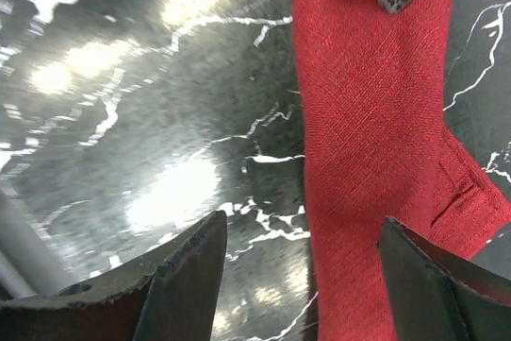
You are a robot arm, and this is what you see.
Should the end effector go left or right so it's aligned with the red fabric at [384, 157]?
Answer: Right.
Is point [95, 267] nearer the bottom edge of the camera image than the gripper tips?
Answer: Yes.
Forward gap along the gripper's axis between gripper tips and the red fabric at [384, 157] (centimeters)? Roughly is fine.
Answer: Around 4 cm.
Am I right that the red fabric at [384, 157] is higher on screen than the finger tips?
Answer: Yes.
